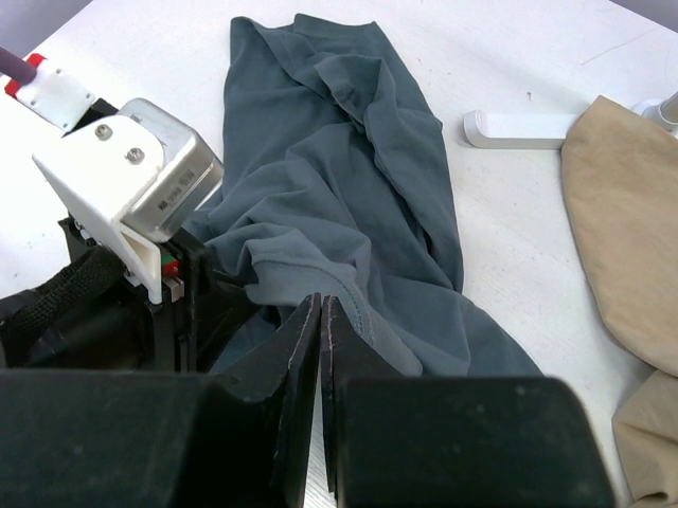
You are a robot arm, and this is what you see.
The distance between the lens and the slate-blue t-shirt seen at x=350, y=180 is 36.8 centimeters.
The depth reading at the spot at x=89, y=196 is 13.5 centimeters.
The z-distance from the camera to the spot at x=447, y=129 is 43.8 centimeters.
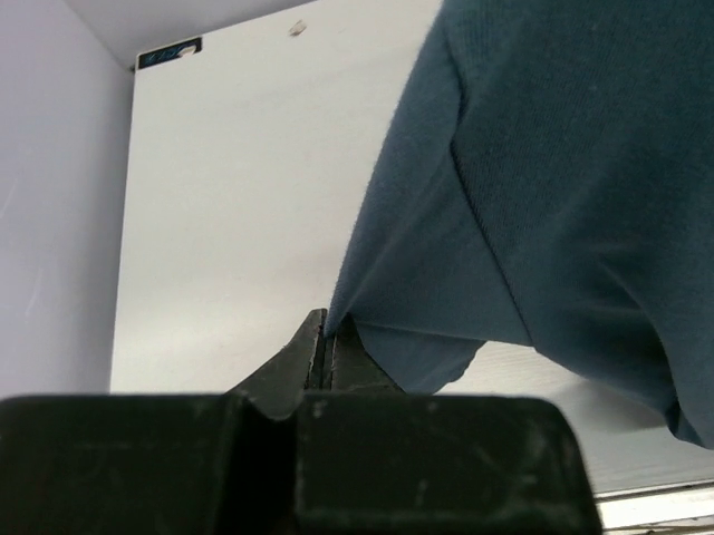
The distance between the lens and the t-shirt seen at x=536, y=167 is 12.5 centimeters.
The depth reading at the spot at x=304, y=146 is 56.4 centimeters.
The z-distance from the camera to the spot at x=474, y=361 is 42.2 centimeters.
